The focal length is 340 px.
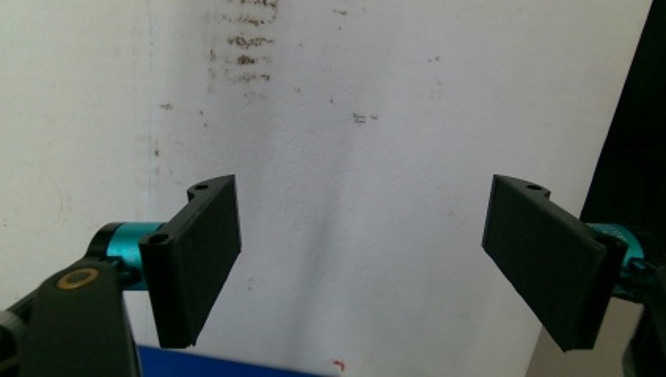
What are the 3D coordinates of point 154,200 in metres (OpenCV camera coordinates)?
(-0.125, 0.008, 0.238)

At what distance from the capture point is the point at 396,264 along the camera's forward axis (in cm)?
24.8

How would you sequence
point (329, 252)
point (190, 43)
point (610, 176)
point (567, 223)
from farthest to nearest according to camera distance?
point (610, 176)
point (329, 252)
point (190, 43)
point (567, 223)

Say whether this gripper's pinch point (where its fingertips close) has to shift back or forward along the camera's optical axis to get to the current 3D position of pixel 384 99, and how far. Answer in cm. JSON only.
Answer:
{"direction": "forward", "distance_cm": 10.7}

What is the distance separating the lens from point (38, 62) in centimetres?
21.6

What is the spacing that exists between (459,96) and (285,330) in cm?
21.0

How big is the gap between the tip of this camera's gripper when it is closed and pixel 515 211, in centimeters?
4.5

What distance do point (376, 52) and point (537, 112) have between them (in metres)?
0.113

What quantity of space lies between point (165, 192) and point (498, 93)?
0.233 metres

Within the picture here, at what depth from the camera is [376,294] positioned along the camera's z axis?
254 mm

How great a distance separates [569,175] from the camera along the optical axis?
0.759 feet

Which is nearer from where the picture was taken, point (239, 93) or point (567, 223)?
point (567, 223)

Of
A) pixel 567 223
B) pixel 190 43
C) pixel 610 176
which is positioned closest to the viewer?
pixel 567 223

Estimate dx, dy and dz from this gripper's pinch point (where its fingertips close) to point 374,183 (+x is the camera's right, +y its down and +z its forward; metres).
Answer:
(0.019, -0.011, 0.120)

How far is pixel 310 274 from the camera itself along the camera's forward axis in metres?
0.250

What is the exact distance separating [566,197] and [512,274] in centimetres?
18.2

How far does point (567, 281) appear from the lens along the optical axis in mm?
74

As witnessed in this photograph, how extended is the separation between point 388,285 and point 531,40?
18.8cm

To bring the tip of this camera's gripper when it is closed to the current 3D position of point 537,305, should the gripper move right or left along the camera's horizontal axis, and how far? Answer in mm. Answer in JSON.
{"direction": "right", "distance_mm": 41}

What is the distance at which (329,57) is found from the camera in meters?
0.214

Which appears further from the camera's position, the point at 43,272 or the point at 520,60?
the point at 43,272

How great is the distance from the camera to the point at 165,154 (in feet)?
0.755

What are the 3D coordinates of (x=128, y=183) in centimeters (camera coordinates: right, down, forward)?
(-14.2, -0.4, 23.5)

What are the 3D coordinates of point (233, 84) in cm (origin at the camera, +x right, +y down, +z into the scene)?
(-6.4, -6.7, 21.9)

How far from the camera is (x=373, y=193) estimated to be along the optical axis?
0.774 feet

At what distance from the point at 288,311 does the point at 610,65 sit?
0.274 metres
